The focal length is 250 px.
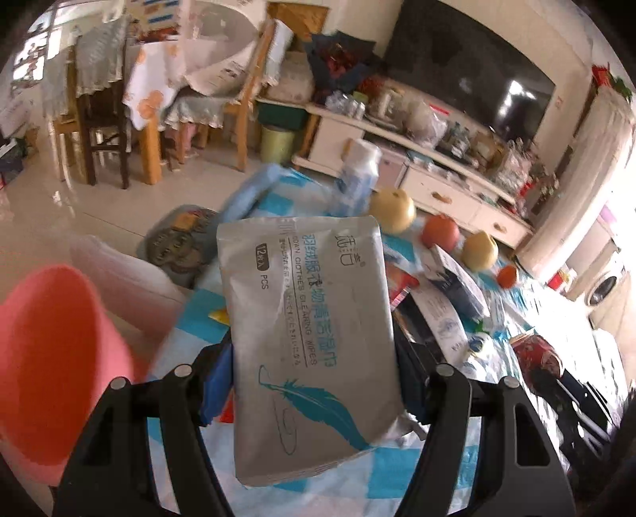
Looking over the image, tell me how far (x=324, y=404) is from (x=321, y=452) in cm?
2.2

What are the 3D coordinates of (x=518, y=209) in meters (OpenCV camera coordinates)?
(1.444, -0.355, 1.249)

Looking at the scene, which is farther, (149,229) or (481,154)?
(481,154)

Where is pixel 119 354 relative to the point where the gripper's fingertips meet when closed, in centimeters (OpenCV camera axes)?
(-17.2, 4.9, 2.1)

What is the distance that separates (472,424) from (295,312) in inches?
11.25

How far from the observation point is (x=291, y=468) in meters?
0.070

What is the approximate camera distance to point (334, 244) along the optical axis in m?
0.109

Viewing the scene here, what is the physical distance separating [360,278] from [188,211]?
24.99 inches

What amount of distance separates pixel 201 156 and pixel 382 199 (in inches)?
55.94

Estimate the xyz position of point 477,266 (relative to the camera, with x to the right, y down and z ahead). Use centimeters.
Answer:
(31.6, 1.2, 39.7)

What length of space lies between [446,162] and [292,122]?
0.929m

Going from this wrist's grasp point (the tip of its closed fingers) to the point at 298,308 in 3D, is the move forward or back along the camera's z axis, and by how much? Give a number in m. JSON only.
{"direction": "back", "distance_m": 0.032}

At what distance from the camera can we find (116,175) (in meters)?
1.058

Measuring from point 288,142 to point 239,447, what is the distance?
1.502 meters

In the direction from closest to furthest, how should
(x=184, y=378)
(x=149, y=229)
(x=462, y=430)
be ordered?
(x=462, y=430)
(x=184, y=378)
(x=149, y=229)

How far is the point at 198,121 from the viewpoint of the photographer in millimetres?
1059

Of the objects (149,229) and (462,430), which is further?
(149,229)

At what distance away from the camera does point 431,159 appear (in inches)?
49.34

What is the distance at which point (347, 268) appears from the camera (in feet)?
0.347

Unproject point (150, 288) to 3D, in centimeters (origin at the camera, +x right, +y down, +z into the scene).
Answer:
(-18.3, 3.2, 22.5)

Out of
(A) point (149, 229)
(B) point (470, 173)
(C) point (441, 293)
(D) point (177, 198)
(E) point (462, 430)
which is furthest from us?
(B) point (470, 173)

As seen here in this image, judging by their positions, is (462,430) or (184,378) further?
(184,378)

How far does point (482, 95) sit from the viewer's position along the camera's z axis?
1009mm

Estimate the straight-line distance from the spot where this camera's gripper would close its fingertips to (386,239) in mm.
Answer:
309

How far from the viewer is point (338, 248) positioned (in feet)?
0.356

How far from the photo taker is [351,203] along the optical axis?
384mm

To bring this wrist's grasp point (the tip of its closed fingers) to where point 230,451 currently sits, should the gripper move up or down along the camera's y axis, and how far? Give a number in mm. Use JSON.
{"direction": "down", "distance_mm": 123}
